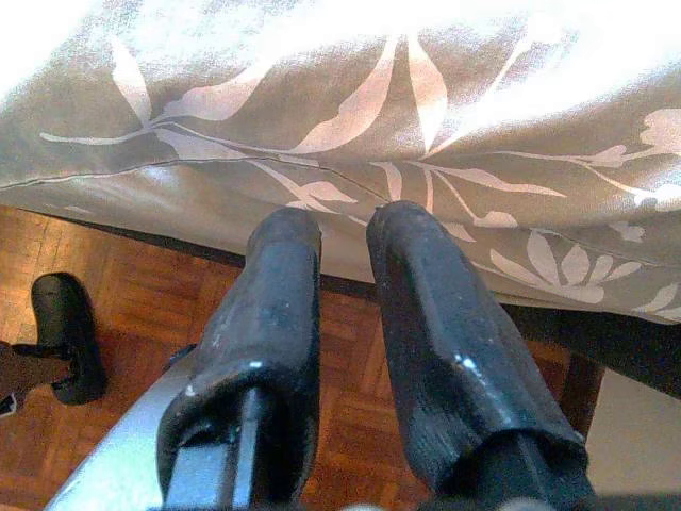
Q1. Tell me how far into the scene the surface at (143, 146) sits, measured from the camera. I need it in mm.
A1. ~163 mm

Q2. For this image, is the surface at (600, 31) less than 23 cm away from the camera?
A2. Yes

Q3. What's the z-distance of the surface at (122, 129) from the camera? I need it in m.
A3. ~0.150 m

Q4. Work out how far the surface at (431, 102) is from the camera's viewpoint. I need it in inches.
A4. ~5.1 in

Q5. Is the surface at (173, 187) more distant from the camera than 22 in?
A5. No

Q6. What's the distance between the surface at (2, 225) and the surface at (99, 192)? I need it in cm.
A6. ~53.0 cm

